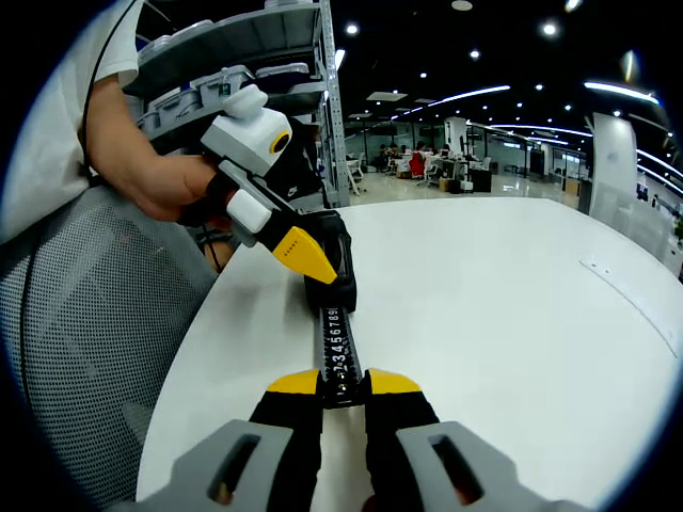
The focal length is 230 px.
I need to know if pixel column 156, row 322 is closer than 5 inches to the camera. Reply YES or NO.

NO

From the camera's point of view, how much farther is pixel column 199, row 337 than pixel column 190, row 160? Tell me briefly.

About 1.2 inches further away.

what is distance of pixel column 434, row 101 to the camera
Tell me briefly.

Close to 171.3 inches.

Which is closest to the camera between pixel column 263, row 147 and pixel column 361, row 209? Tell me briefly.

Should be pixel column 263, row 147.

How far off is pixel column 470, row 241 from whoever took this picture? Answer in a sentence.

That's 12.7 inches.

